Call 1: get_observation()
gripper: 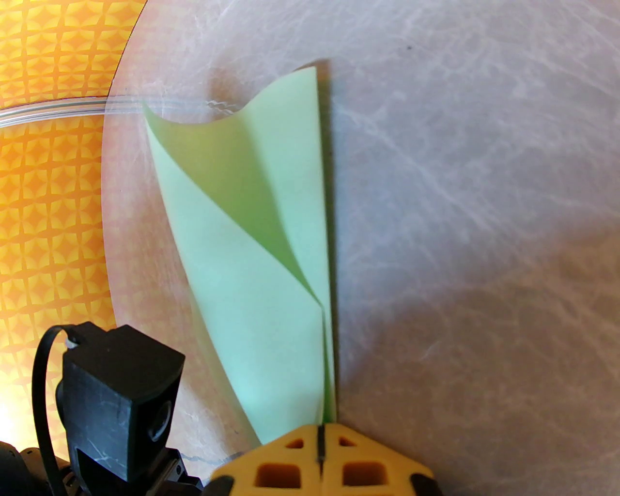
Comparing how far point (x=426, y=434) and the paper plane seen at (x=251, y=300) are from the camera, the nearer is point (x=426, y=434).
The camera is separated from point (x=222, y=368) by 5.8 in.
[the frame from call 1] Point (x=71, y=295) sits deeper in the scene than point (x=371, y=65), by 18.6 in.
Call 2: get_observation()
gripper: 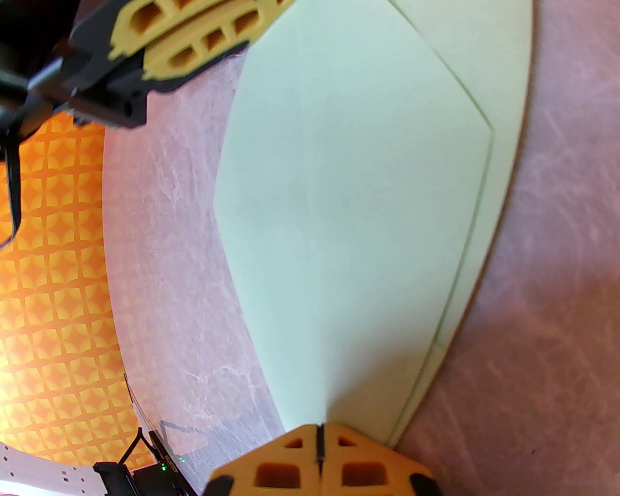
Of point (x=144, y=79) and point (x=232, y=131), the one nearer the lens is point (x=144, y=79).
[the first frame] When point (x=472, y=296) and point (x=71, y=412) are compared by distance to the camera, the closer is point (x=472, y=296).
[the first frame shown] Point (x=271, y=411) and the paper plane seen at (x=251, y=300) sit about 1.6 in from each other.
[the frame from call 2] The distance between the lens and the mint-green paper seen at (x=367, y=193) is 2.7 in.
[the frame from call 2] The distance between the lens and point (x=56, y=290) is 18.8 in.
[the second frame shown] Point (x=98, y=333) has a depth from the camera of 21.5 in.
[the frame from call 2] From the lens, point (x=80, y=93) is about 2.7 in away.
